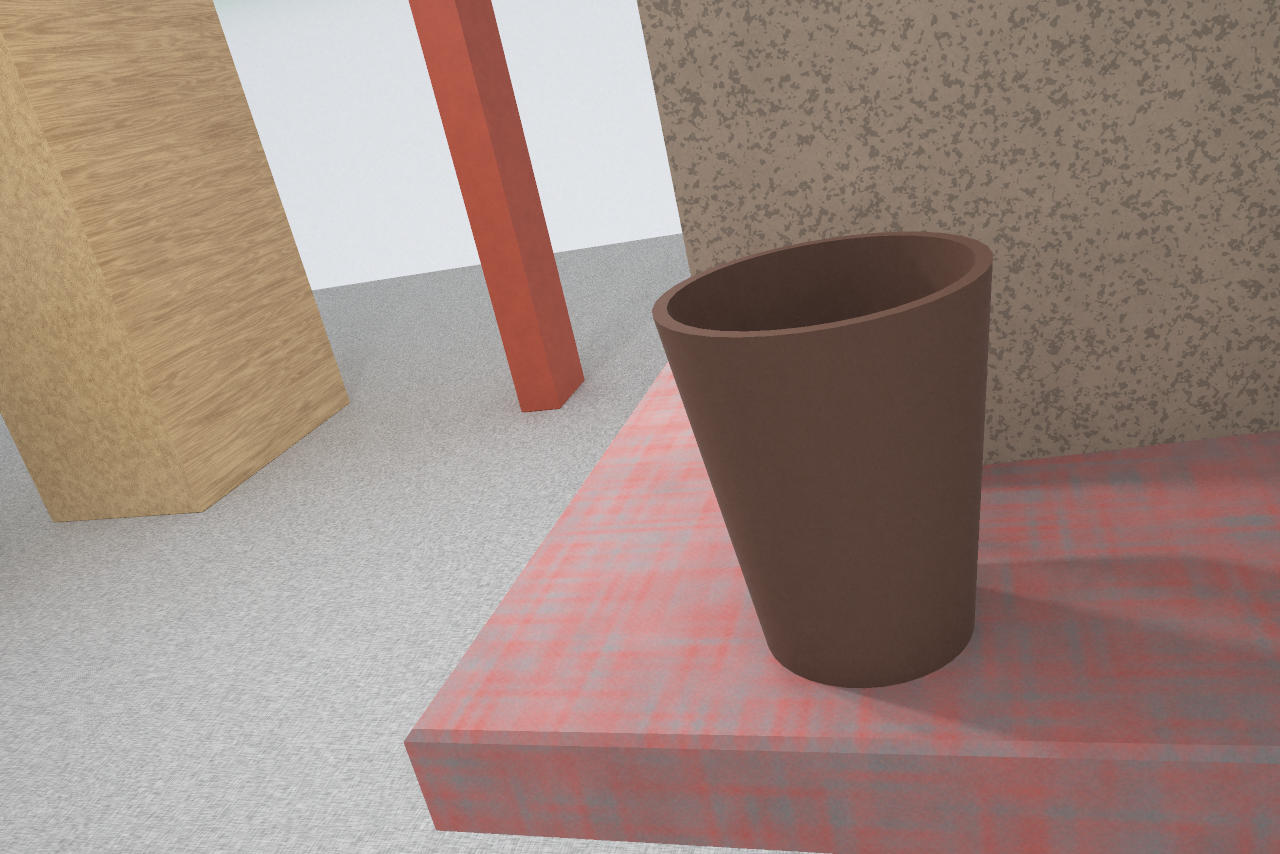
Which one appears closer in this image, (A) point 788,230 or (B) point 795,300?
(B) point 795,300

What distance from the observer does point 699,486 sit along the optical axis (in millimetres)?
306

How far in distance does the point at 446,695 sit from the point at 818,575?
3.75 inches

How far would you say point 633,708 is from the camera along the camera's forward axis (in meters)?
0.213

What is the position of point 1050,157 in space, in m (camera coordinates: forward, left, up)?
(0.245, -0.101, 0.066)

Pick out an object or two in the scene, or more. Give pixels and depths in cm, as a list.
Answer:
- cup (845, 441): 17.4 cm

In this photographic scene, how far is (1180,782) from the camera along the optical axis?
0.173 meters

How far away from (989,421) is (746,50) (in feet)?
0.389

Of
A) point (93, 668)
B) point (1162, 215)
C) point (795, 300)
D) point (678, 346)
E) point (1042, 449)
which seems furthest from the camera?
point (93, 668)

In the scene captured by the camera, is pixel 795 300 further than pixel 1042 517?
No

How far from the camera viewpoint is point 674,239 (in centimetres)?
492.0

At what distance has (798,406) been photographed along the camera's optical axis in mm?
173

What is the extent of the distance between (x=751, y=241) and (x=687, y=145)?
0.030m

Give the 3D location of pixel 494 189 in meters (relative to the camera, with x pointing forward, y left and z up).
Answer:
(2.737, 0.400, 0.652)

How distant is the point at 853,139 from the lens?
0.251 m

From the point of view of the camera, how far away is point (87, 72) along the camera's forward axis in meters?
2.555

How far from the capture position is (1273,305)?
0.251 m

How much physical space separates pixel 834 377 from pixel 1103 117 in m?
0.125
